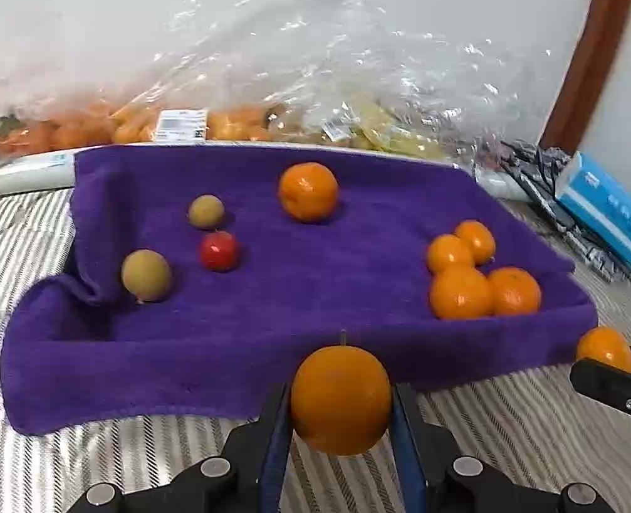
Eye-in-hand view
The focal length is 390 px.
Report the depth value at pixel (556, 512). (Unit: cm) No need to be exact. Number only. 6
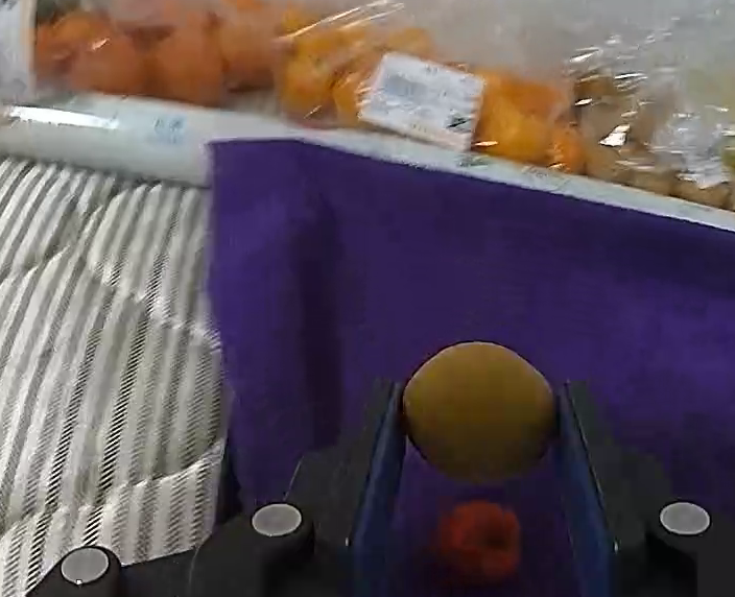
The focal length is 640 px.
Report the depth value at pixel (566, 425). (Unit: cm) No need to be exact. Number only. 10
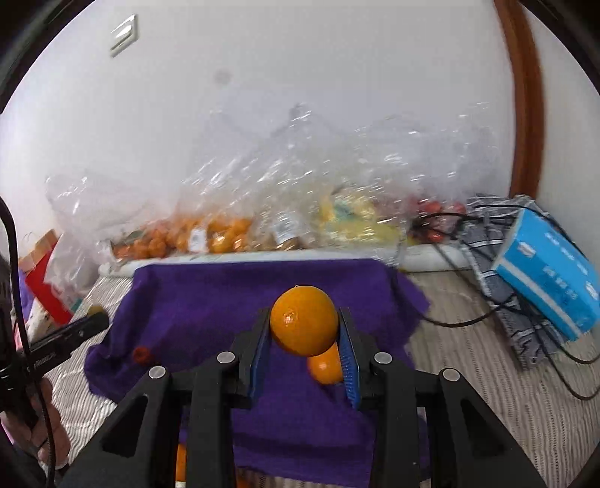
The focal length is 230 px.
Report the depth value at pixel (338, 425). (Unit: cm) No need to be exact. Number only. 14
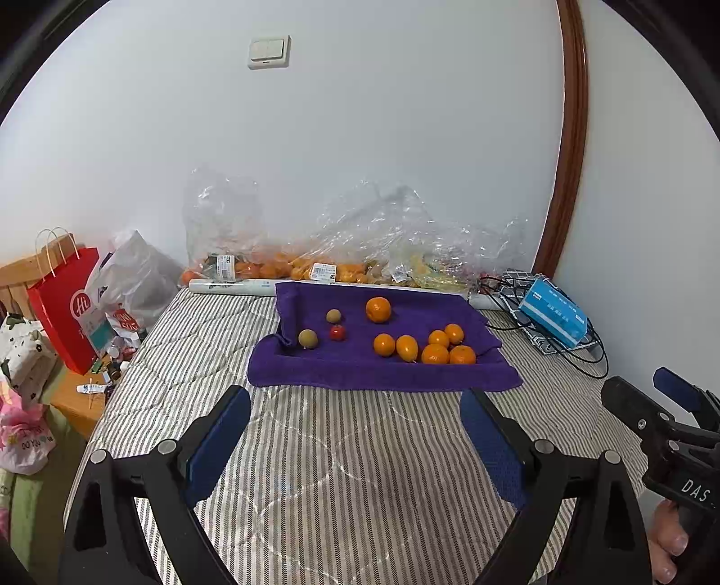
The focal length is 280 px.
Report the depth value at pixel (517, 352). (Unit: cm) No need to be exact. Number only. 44
